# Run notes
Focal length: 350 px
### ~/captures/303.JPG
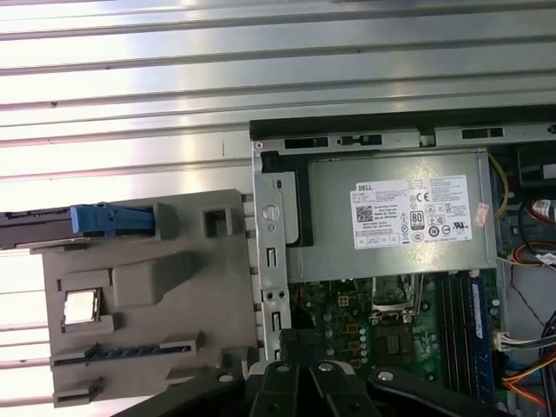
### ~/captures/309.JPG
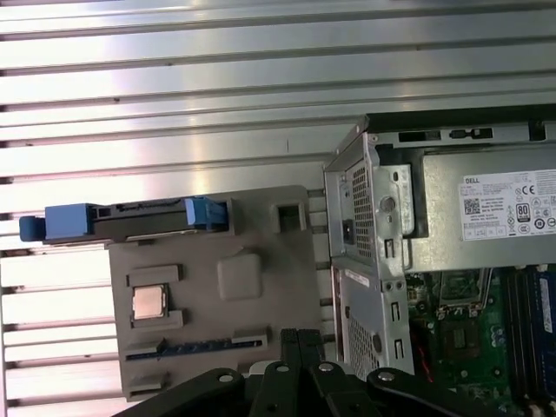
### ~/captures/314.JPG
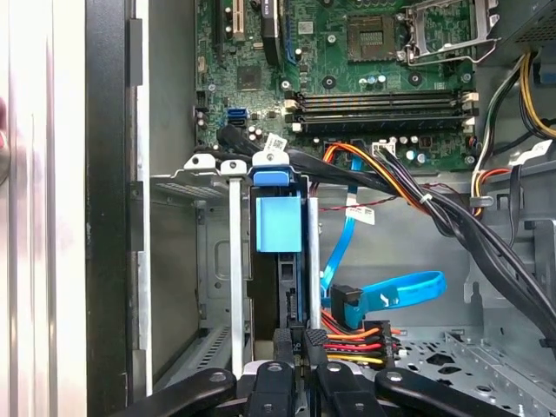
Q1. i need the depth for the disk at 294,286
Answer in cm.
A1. Approximately 16.6 cm.

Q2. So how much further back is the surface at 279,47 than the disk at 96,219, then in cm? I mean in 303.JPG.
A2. Approximately 16.3 cm.

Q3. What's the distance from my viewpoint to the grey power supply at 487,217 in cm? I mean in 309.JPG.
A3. Approximately 22.3 cm.

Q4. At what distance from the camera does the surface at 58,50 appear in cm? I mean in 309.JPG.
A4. Approximately 38.3 cm.

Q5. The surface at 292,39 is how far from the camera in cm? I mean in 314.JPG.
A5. Approximately 30.8 cm.

